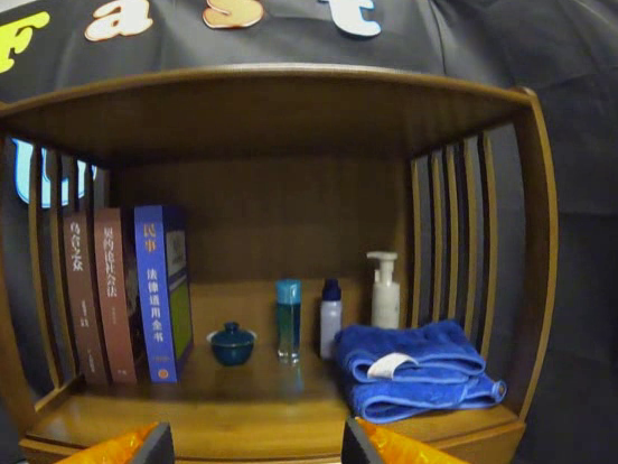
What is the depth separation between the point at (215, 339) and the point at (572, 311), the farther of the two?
The front-to-back separation from the point at (215, 339) back to the point at (572, 311) is 0.241 meters.
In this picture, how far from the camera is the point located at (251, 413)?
The camera sees the point located at (251, 413) at a depth of 0.352 meters.
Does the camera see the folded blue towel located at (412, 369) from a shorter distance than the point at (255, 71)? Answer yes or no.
No
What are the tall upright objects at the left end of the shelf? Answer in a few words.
Three books
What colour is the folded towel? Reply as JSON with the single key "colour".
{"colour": "blue"}
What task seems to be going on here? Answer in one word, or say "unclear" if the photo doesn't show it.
Unclear
